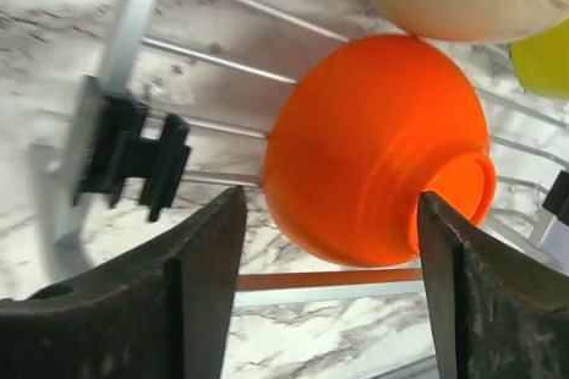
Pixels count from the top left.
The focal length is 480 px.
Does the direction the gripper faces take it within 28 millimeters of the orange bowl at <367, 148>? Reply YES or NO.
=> YES.
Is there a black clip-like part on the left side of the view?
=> Yes, a black clip-like part is attached to the metal frame on the left.
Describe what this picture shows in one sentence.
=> An orange bowl rests in a metal wire rack on a marble-patterned surface, with dark gripper fingers in front of it and parts of other items nearby.
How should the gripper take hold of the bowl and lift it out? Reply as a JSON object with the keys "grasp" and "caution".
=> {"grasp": "Pinch the raised foot ring on the base or the edge of the rim, then lift gently", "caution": "Avoid bumping the rack wires or the neighboring items"}
